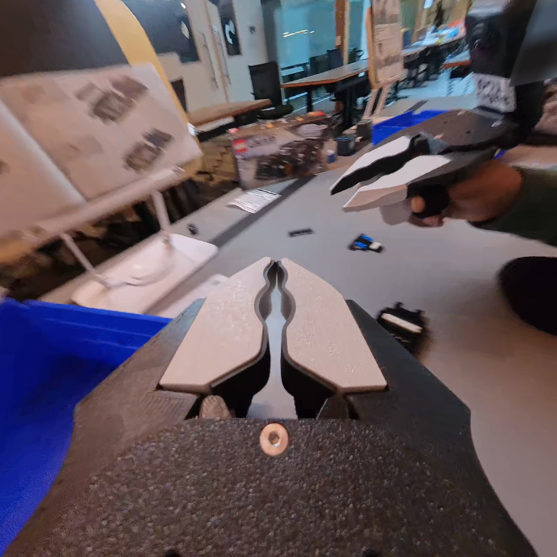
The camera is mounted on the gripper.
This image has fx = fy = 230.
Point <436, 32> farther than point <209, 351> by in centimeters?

Around 486.4 cm deeper.

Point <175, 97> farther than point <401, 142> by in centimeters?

Around 13.1 cm deeper.

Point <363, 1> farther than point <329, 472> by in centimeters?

Around 480.6 cm deeper.

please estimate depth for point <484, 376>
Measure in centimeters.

It's 23.5 cm away.

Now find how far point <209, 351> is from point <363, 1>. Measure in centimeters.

Roughly 770.5 cm.

